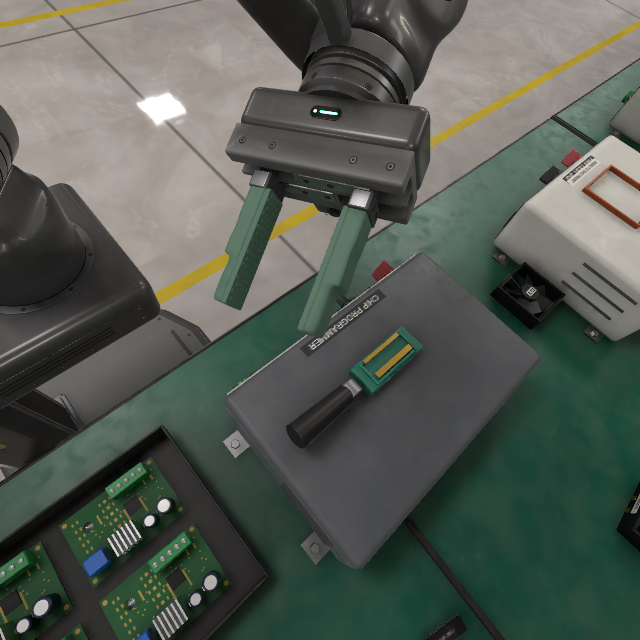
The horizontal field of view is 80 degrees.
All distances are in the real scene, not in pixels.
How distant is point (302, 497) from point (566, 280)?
511 millimetres

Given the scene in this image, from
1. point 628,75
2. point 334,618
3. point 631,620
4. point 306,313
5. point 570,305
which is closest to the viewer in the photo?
point 306,313

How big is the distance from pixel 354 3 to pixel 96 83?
7.448 ft

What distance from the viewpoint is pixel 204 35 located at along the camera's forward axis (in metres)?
2.221

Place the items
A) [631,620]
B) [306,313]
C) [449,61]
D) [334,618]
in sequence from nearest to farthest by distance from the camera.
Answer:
[306,313] < [334,618] < [631,620] < [449,61]

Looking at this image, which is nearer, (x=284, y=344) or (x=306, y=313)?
(x=306, y=313)

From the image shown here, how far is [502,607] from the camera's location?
1.317 ft

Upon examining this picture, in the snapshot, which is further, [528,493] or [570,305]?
[570,305]

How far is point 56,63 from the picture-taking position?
75.76 inches

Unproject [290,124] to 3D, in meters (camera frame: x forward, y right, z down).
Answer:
(0.216, -0.017, -0.112)

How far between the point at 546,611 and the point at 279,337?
430 millimetres

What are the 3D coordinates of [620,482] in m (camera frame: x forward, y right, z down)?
(0.483, 0.384, 0.208)

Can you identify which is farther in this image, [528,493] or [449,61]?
[449,61]

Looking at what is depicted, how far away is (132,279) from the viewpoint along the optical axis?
0.529 metres

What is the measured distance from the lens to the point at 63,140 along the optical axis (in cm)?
168.3

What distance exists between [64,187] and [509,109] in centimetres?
252.8

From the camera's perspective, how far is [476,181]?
72.3cm

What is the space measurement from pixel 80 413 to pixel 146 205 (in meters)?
0.967

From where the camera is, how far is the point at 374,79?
0.682 ft

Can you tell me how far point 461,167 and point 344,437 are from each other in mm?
1966

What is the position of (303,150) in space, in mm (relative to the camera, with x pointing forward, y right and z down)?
(211, -9, -95)

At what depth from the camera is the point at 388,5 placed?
0.203m

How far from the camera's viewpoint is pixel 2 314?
0.480 m
